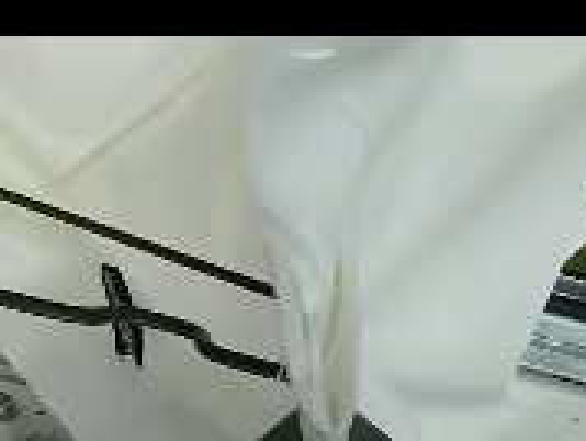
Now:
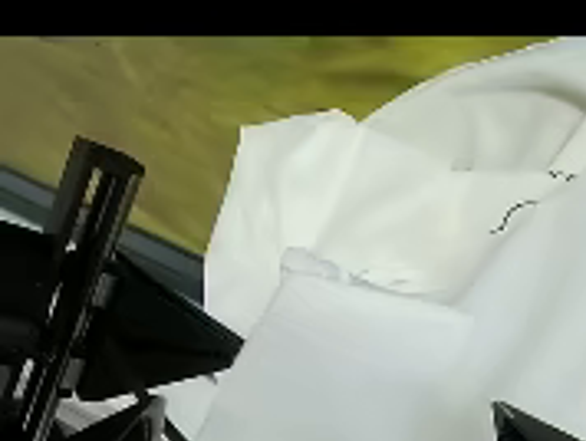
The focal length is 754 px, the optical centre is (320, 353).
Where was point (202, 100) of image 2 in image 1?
out of view
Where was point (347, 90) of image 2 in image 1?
out of view
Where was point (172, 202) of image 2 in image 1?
out of view
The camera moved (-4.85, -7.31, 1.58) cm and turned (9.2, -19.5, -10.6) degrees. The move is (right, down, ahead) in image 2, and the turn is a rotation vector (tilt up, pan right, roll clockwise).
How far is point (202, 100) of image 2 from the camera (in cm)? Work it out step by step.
Match in image 1: out of view, so can't triangulate
Estimated depth ~ 46.4 cm
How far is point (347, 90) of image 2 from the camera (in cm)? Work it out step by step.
Match in image 1: out of view, so can't triangulate
Estimated depth ~ 42.1 cm
